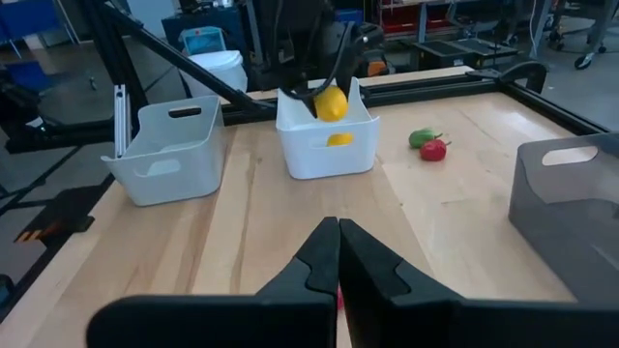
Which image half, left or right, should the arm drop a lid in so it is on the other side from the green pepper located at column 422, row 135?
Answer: left
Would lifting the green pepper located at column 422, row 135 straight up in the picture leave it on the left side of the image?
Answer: no
